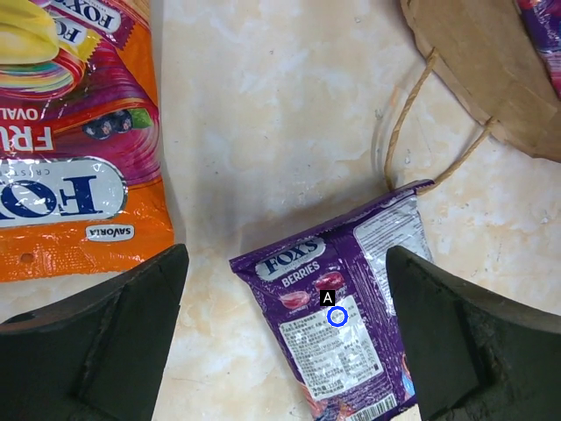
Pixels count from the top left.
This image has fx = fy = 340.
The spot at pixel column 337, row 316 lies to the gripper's right.
